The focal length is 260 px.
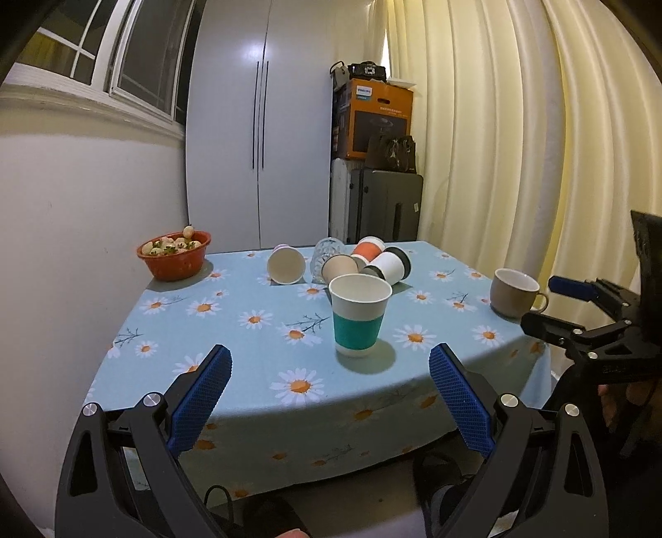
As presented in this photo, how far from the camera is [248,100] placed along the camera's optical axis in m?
1.326

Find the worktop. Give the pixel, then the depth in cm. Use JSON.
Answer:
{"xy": [248, 348], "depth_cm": 32.4}

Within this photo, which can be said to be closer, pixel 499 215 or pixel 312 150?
pixel 499 215

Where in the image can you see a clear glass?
(327,259)

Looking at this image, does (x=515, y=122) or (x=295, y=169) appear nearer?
(x=515, y=122)

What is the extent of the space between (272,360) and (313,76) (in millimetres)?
1822

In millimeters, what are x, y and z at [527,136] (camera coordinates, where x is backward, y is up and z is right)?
(-659, 544, 755)

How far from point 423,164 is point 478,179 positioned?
1.428 ft

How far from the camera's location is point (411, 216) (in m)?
1.440

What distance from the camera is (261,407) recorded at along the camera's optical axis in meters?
0.238

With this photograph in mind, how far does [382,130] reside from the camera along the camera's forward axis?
139.3 centimetres

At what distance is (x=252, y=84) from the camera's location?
1.280m

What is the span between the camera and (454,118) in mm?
1038

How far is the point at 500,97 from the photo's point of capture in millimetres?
721

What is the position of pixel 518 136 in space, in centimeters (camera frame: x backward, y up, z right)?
(-72.5, 57.9, 76.6)

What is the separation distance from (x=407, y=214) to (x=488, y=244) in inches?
21.20

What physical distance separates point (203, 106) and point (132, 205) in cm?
95.3

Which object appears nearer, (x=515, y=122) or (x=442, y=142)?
(x=515, y=122)

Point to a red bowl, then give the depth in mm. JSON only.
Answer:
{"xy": [176, 258], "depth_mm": 444}

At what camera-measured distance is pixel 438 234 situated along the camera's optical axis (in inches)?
54.54
